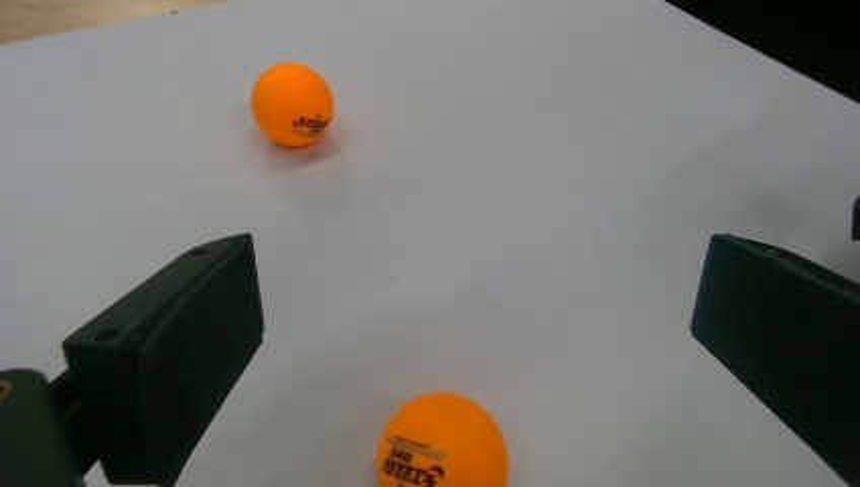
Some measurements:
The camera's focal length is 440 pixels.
How wide is the ball seen at (291, 96), so I know how far to open the claw, in meters?

0.039

